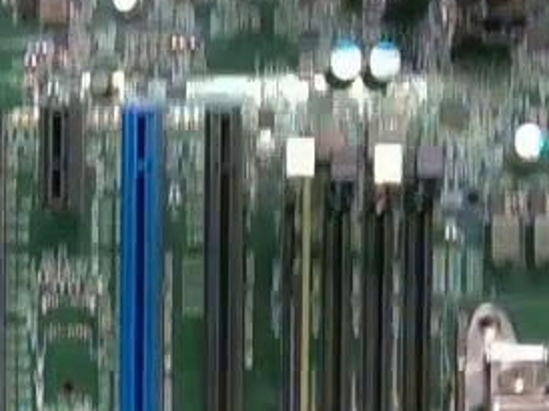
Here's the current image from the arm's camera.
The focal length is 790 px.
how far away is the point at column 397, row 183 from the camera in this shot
184 millimeters

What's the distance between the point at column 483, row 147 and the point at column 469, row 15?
33 millimeters

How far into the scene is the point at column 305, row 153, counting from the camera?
187 millimeters

